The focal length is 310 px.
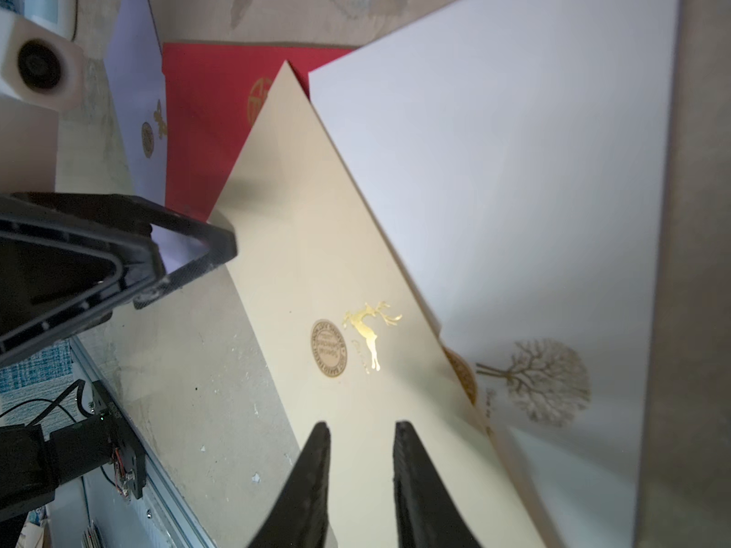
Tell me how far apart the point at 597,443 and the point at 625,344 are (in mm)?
28

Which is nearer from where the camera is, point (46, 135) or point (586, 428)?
point (586, 428)

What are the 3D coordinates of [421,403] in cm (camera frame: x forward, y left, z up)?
(11.8, -2.1, -4.6)

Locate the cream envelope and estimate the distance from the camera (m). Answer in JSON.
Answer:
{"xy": [307, 227], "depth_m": 0.143}

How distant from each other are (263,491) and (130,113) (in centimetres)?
30.4

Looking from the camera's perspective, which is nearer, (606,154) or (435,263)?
(606,154)

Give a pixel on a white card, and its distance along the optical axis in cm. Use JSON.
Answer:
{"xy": [496, 190], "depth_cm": 9.2}

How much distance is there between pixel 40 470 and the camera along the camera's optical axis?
14.17 inches

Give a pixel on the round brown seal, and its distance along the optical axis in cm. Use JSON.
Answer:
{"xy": [329, 348], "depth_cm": 14.5}

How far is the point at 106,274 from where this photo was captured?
0.13 meters

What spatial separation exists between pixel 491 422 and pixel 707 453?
0.05m

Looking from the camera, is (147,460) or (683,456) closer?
(683,456)

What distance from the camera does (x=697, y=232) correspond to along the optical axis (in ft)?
0.23

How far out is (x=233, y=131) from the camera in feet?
0.56

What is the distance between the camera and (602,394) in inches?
3.32

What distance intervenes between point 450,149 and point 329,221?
0.190ft

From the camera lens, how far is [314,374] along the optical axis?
15.4 centimetres

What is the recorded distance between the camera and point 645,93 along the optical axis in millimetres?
71

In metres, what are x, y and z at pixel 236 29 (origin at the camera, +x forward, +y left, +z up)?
(0.160, 0.068, 0.120)

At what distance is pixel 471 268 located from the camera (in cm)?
10.0

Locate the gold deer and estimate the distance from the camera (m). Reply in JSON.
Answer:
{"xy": [368, 333], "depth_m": 0.129}
